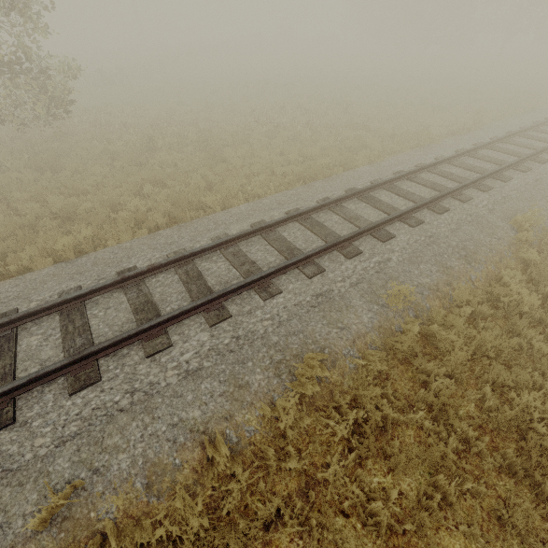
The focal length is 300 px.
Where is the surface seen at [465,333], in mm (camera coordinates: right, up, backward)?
(3524, -1094, -5388)

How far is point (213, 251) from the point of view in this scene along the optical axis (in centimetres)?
680

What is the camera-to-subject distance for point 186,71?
3109 centimetres

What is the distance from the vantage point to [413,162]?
1042 cm

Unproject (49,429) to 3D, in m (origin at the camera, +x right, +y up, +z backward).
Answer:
(-3.00, -2.08, -4.15)

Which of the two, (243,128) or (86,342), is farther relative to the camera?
(243,128)

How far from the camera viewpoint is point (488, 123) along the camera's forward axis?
14527mm

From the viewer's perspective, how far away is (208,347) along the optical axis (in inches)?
197

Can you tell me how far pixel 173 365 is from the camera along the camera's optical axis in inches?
188

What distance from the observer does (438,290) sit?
598 centimetres

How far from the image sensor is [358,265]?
634 centimetres

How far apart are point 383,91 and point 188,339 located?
78.3ft

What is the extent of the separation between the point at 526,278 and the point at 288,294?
18.4ft

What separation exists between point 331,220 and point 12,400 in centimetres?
693

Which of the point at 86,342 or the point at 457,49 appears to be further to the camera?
the point at 457,49

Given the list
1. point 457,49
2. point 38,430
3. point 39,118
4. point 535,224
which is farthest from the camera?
point 457,49

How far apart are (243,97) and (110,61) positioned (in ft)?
92.2

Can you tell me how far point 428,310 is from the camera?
5784 millimetres

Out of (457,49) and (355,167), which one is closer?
(355,167)

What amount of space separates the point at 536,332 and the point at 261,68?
3453 centimetres

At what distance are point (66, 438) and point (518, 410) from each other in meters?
6.20

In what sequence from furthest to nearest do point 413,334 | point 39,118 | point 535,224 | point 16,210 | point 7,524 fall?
1. point 39,118
2. point 16,210
3. point 535,224
4. point 413,334
5. point 7,524

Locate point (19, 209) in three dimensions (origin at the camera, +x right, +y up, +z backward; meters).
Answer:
(-8.16, 2.08, -9.84)
